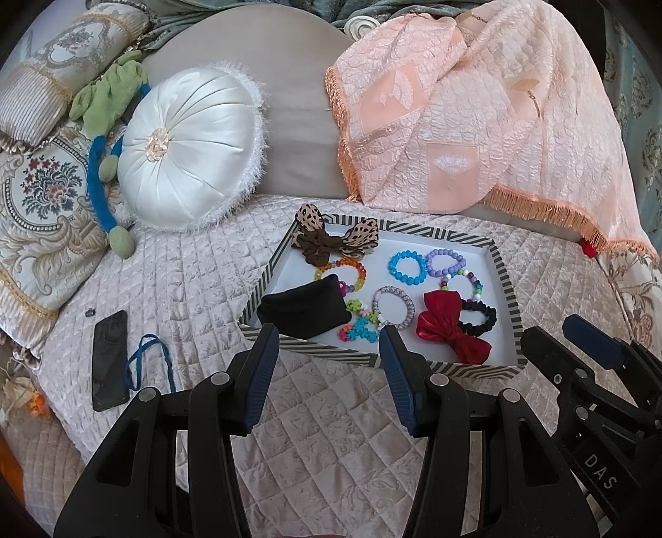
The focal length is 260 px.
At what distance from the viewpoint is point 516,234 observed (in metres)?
0.43

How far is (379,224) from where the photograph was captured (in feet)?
1.30

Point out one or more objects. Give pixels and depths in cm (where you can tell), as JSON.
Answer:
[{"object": "black pouch", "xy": [306, 308], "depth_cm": 27.2}, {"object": "peach throw", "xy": [476, 115], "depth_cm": 35.2}, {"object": "bed", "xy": [166, 290], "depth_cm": 34.3}, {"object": "blue band", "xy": [151, 363]}, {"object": "leopard bow", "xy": [329, 240], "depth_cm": 34.4}, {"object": "white round cushion", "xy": [190, 144], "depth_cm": 37.9}]

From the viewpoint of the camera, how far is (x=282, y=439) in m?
0.20

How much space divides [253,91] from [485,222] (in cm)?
55.2

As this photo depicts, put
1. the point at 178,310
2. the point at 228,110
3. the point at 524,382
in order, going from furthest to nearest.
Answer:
the point at 228,110 > the point at 178,310 > the point at 524,382

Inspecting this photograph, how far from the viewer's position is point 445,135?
1.270 ft

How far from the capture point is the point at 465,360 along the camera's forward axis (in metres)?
0.24

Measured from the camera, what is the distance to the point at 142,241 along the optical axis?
0.45 metres

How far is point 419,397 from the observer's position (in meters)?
0.07

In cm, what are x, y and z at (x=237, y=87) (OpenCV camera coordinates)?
(-17.7, -35.9, 38.2)

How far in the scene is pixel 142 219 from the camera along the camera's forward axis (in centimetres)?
44.1

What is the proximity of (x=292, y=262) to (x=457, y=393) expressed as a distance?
326 millimetres

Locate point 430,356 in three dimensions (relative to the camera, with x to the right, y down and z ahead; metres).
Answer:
(0.116, 0.095, 0.260)

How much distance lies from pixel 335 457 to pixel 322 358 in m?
0.11

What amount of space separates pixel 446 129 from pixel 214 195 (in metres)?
0.44

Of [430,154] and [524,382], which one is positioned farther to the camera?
[430,154]

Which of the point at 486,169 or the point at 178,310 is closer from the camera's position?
the point at 178,310
